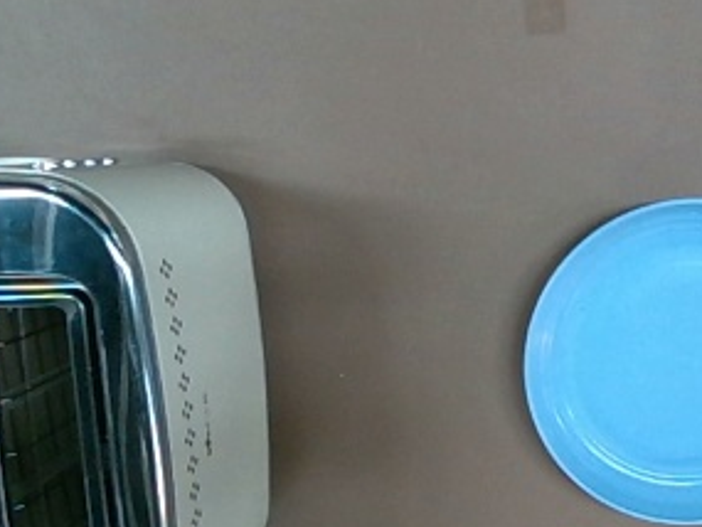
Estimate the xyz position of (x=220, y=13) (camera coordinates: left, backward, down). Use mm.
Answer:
(73, -579, -144)

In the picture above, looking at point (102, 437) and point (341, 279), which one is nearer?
point (102, 437)

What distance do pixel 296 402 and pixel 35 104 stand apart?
0.765 feet

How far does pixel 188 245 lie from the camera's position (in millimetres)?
482

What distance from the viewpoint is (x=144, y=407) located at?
42.8cm

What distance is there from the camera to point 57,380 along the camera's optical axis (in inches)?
18.60

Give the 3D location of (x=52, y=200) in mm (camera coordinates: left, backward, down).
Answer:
(119, -418, -25)

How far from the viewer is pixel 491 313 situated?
0.576 meters

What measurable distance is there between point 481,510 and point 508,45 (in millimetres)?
286

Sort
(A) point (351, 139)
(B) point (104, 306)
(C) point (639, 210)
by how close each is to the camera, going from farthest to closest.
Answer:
(A) point (351, 139), (C) point (639, 210), (B) point (104, 306)

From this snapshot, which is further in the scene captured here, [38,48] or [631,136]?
[38,48]

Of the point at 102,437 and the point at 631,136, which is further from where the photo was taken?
the point at 631,136

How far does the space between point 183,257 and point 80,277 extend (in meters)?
0.064

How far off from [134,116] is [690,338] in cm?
35.6

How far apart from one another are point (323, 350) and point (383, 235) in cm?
8.1

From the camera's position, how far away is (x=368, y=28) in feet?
1.856

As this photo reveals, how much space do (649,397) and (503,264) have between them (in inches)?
4.75

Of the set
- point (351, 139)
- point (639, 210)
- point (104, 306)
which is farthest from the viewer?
point (351, 139)

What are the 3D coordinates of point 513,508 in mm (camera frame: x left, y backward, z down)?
(-102, -591, 155)

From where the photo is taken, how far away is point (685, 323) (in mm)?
550

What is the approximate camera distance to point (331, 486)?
1.996 ft

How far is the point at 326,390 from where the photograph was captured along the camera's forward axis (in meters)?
0.600

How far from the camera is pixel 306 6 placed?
570 millimetres
